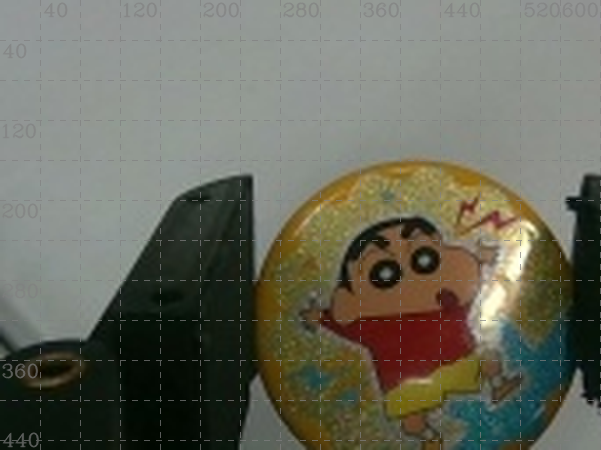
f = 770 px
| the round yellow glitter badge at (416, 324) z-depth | 9 cm |
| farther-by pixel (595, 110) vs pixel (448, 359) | 12 cm |
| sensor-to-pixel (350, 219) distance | 9 cm |
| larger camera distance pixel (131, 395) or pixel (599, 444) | pixel (599, 444) |
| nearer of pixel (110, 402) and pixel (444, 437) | pixel (110, 402) |
